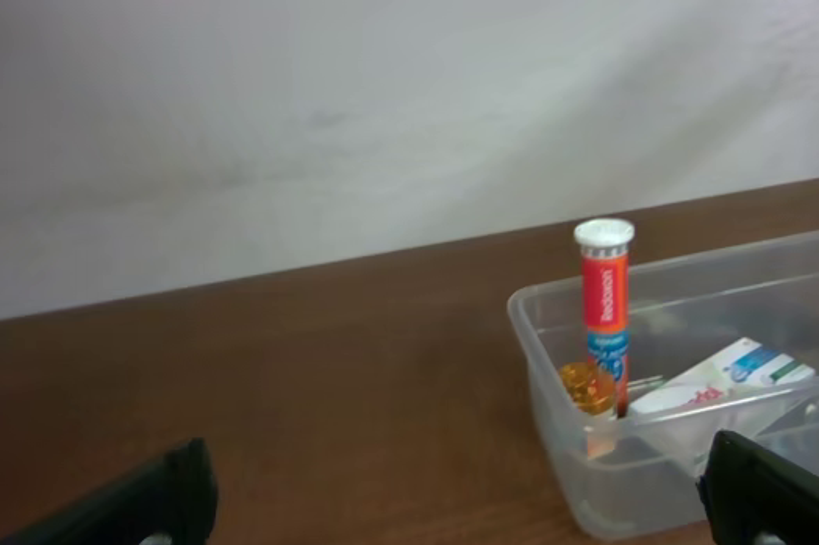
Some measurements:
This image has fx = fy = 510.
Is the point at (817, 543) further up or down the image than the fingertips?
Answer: down
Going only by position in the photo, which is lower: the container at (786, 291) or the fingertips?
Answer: the fingertips
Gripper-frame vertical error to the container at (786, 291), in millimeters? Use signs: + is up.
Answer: -97
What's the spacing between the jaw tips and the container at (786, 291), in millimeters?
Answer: 366
